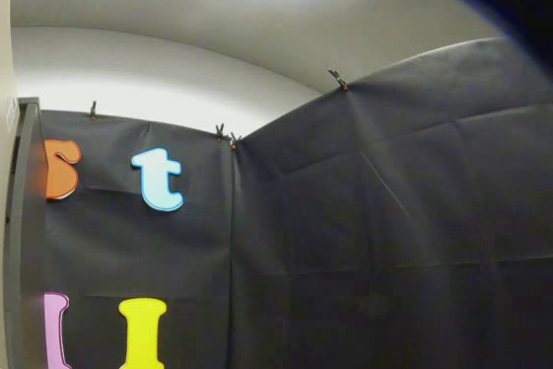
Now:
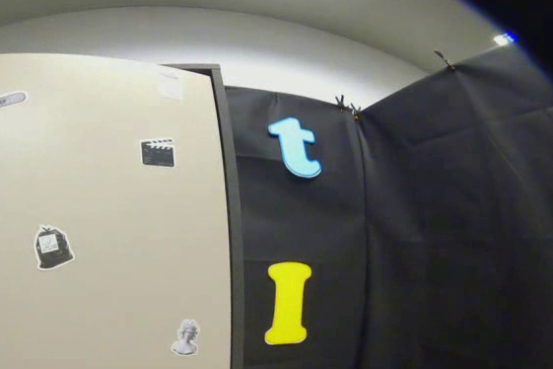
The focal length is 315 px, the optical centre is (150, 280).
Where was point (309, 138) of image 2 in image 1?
[174, 169]
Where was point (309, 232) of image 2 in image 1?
[166, 267]
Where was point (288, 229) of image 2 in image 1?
[143, 264]
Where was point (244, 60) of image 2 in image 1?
[128, 87]
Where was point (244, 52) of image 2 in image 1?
[131, 79]
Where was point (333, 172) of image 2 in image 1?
[198, 204]
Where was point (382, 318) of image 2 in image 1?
[246, 351]
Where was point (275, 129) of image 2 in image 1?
[138, 161]
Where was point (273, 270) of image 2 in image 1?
[125, 306]
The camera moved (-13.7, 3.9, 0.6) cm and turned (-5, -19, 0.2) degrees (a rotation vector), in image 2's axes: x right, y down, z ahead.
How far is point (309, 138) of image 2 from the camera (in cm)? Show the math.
Same point in image 1: (174, 169)
Lens distortion: too large to triangulate
Depth ≈ 84.5 cm
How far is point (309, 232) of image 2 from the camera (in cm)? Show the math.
Same point in image 1: (166, 267)
Lens distortion: too large to triangulate
Depth ≈ 86.2 cm
